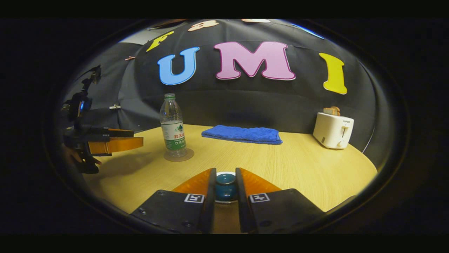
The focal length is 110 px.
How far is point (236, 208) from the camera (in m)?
0.135
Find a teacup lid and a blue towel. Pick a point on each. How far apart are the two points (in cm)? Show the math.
Teacup lid: at (225, 188), depth ≈ 10.8 cm
Blue towel: at (242, 134), depth ≈ 49.4 cm
Difference in the image plane ≈ 9.0 cm
Depth difference = 49.4 - 10.8 = 38.6 cm
Distance = √(difference in the image plane² + depth difference²) = √(9.0² + 38.6²) = 39.6 cm
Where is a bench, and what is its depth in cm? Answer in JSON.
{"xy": [298, 165], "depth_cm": 25.3}
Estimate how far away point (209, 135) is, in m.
0.524
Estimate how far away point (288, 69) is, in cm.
41.2
